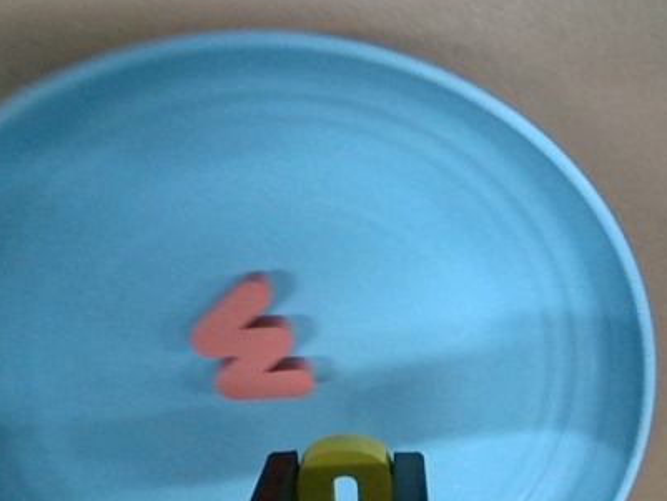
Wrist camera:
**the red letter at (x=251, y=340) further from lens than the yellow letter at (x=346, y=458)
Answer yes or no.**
Yes.

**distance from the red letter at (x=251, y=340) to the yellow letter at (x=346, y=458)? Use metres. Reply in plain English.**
It comes to 0.041 m.

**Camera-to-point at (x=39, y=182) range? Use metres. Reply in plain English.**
Around 0.155 m.

